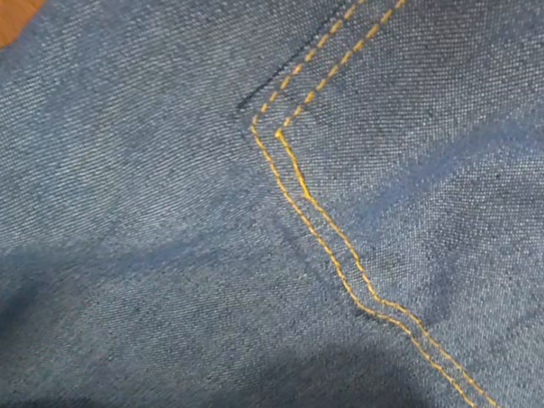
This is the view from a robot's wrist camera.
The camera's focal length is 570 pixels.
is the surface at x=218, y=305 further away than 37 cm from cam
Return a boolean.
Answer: false
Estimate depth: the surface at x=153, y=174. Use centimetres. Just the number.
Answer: 16.9
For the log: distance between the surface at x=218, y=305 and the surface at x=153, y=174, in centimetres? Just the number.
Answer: 5.6
